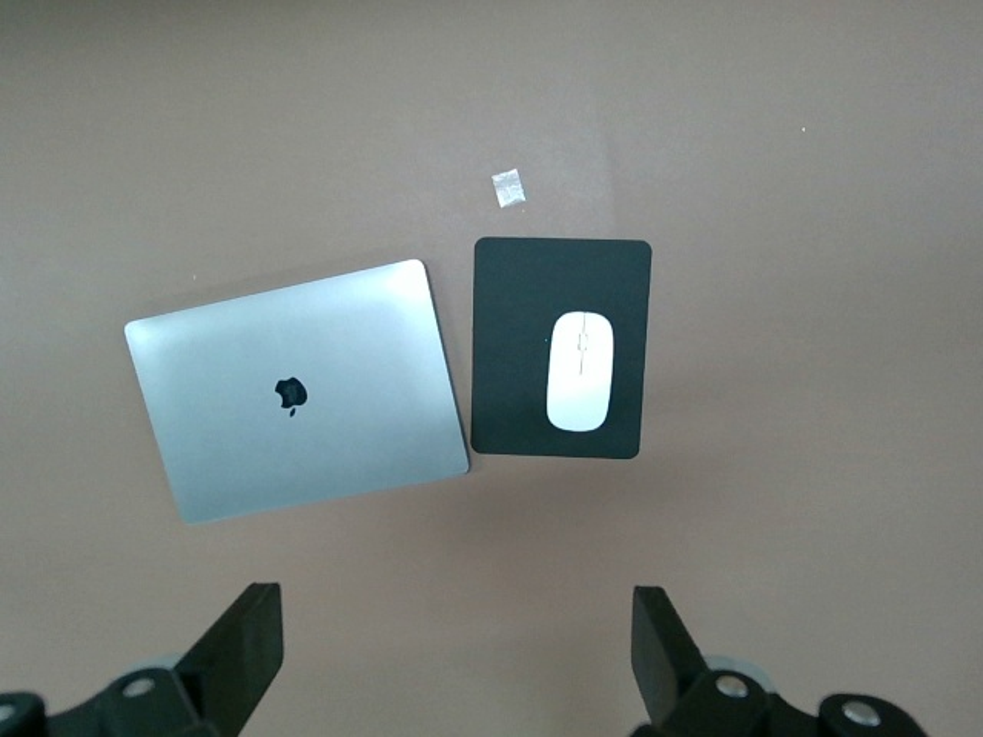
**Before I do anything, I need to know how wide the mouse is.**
0.059 meters

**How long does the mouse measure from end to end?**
0.114 meters

